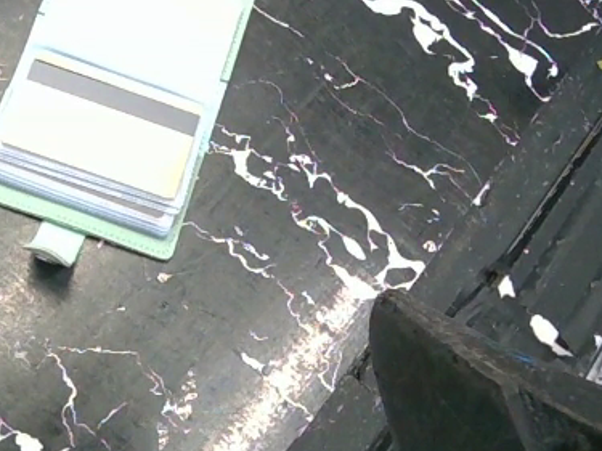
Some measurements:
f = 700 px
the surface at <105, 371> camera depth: 0.307 m
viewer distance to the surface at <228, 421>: 0.320 m
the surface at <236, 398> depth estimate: 0.325 m
